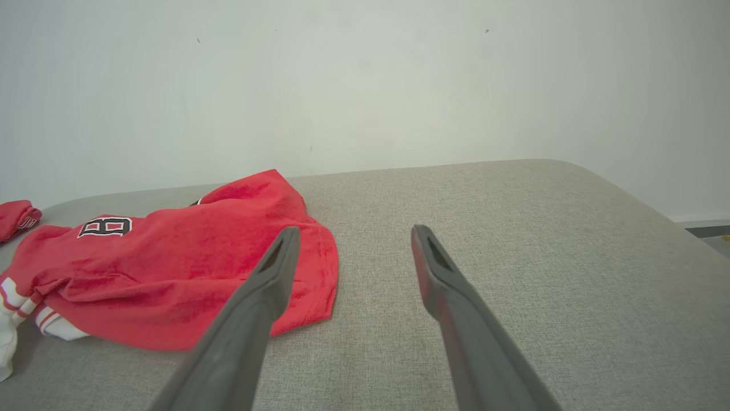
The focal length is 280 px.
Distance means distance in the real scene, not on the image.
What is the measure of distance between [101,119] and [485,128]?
906mm

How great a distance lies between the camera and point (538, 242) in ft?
0.925

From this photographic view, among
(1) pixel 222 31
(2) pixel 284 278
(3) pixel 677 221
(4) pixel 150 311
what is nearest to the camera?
(2) pixel 284 278

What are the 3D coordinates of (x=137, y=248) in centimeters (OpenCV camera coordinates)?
(-19.7, 1.8, 23.7)

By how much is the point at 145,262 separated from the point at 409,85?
1.839 ft

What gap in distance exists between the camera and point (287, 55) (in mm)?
571

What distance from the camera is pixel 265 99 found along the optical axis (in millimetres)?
616

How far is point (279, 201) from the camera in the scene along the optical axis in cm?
29.7

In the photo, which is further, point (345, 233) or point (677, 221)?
point (677, 221)

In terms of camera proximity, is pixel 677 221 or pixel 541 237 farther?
pixel 677 221

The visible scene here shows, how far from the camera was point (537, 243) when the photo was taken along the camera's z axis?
0.281 m

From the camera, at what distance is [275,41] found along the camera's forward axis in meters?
0.558

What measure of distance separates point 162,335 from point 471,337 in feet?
0.772

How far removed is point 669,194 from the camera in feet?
2.236

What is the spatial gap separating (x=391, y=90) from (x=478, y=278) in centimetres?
48.9

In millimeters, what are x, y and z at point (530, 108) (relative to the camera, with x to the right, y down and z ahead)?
(357, -259, 604)

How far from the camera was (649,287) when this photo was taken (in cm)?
22.7
